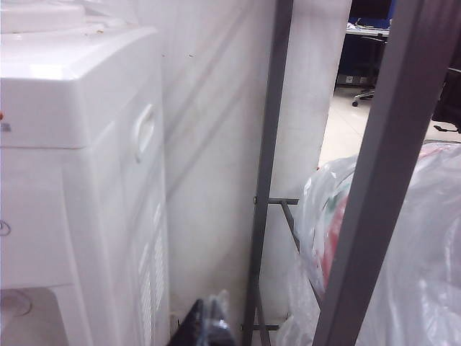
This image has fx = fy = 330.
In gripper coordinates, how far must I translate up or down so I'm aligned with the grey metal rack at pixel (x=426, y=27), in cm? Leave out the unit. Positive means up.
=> 6.4
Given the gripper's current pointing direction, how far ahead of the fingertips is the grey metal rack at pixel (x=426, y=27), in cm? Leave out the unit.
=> 7.4
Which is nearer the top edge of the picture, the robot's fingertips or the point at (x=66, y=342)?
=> The robot's fingertips
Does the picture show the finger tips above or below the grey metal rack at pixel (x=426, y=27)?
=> Below
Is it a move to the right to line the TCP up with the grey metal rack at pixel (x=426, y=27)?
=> Yes
